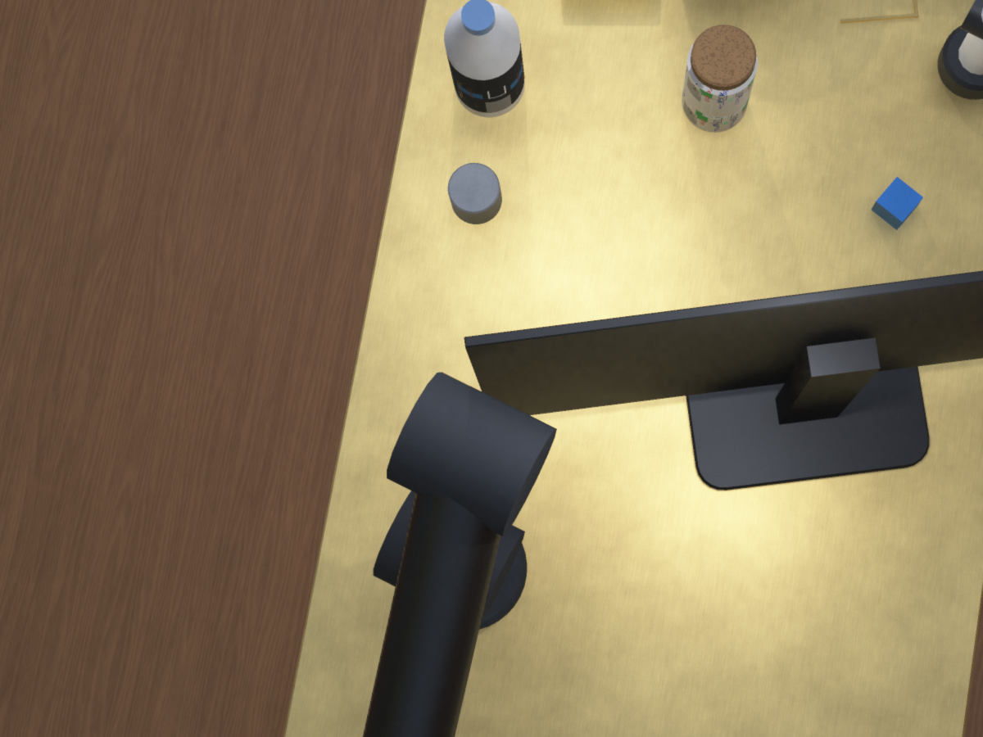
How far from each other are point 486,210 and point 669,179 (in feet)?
0.605

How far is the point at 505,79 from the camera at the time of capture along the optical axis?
68.85 inches

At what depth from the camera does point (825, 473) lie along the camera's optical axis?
175.4cm

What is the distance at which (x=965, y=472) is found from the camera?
1757 mm

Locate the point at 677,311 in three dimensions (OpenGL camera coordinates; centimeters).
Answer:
(13.3, 4.1, -134.0)

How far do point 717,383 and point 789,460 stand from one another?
0.513ft

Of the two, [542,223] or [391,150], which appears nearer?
[542,223]

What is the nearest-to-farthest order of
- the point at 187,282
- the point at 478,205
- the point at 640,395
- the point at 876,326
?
the point at 876,326 < the point at 640,395 < the point at 478,205 < the point at 187,282

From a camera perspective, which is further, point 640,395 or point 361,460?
point 361,460

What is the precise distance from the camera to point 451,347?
1.804 metres

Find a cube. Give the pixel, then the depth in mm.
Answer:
(897, 203), 1772 mm

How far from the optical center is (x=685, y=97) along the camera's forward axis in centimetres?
178.6

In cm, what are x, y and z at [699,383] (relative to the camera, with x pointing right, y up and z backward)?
(18.2, -1.3, -163.4)

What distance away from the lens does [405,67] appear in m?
2.787

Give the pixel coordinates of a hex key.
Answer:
(885,16)

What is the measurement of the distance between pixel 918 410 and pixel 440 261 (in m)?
0.477

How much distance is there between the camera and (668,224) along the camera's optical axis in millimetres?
1813

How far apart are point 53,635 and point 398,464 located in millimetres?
1435

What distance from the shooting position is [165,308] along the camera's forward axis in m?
2.744
